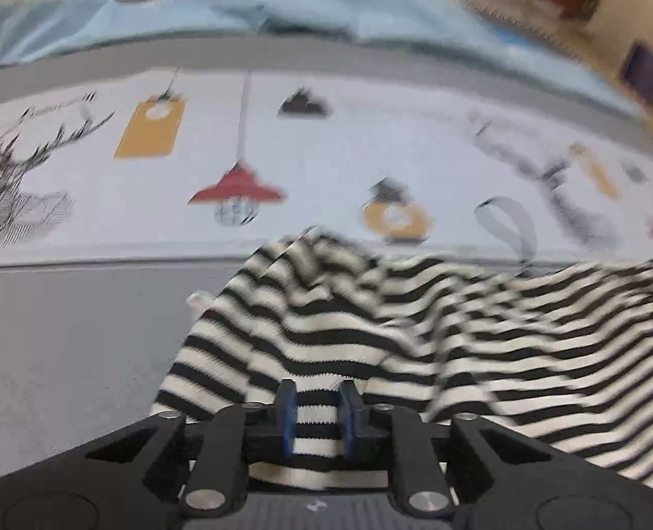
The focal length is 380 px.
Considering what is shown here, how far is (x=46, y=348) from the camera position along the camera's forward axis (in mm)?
203

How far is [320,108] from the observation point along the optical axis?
1.364 feet

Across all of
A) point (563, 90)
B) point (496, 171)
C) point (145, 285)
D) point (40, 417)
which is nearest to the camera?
point (40, 417)

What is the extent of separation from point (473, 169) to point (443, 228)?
11.8 centimetres

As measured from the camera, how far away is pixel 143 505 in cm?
5.1

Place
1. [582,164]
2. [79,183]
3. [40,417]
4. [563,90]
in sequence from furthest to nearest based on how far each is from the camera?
[563,90] > [582,164] > [79,183] > [40,417]

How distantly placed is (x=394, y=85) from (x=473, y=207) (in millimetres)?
242

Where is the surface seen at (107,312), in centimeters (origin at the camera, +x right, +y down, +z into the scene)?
(-15.0, 3.0, 22.8)

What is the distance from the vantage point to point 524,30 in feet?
3.216

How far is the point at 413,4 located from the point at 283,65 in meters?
0.307

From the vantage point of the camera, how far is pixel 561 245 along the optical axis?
1.145ft

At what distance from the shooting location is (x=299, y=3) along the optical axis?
54.0 centimetres

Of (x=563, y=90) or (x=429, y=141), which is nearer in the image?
(x=429, y=141)

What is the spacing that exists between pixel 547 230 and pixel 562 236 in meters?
0.022

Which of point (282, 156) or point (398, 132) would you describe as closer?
point (282, 156)

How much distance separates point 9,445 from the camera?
15.8 cm

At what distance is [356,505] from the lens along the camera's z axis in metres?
0.057

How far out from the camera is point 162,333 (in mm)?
227

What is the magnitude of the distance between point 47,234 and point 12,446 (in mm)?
174

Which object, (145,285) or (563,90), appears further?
(563,90)

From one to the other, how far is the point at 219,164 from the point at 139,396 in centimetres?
21.6

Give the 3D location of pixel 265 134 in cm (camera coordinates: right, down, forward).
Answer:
(-6.1, -13.4, 36.9)

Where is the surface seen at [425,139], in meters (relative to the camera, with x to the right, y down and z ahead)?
(0.113, -0.146, 0.412)
